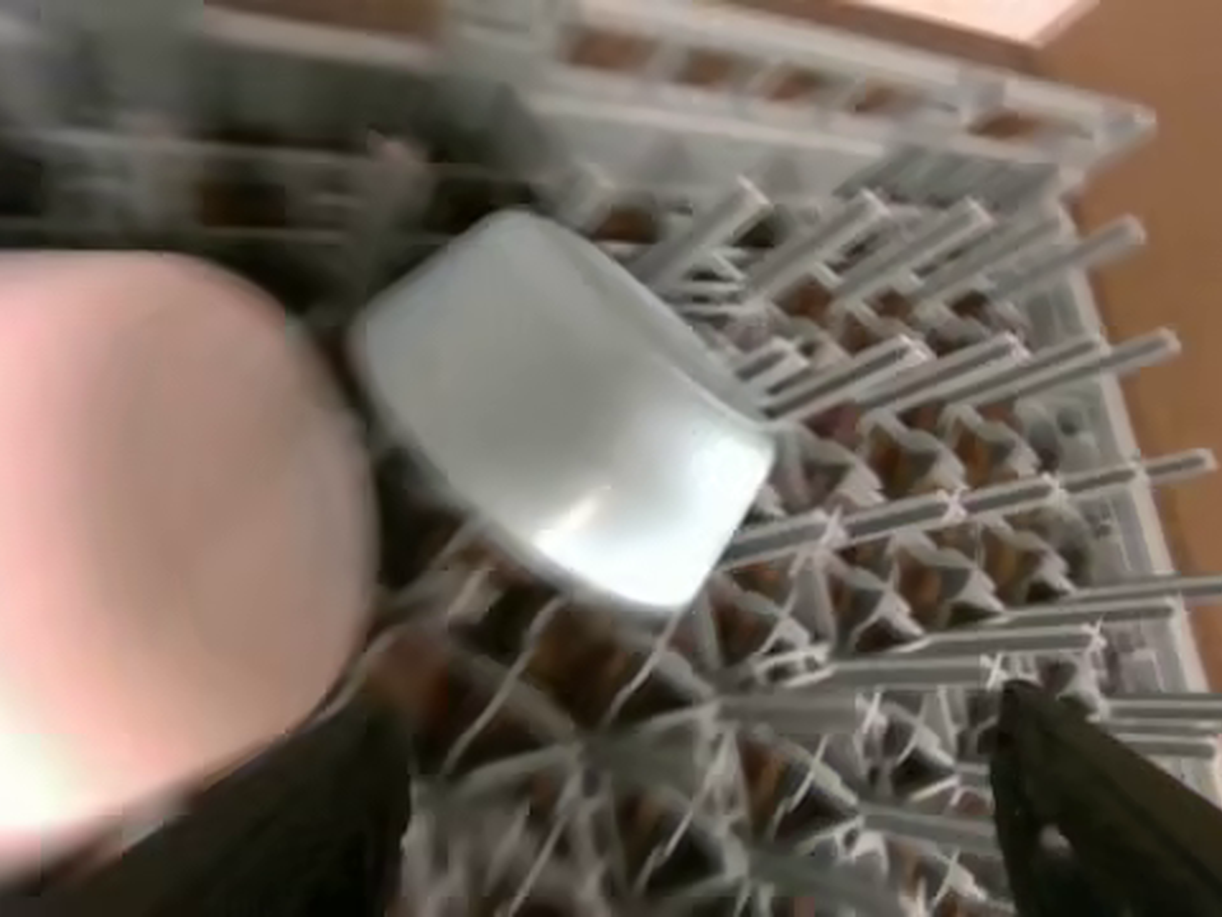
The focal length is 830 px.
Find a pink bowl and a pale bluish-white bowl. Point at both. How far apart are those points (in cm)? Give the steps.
Pink bowl: at (85, 561), depth ≈ 12.7 cm
Pale bluish-white bowl: at (566, 406), depth ≈ 19.5 cm
Offset across the image ≈ 7.1 cm
Depth offset = 19.5 − 12.7 = 6.8 cm
Total distance = √(offset across the image² + depth offset²) = √(7.1² + 6.8²) = 9.8 cm
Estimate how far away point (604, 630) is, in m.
0.286
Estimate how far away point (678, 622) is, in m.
0.296
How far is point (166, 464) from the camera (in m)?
0.143
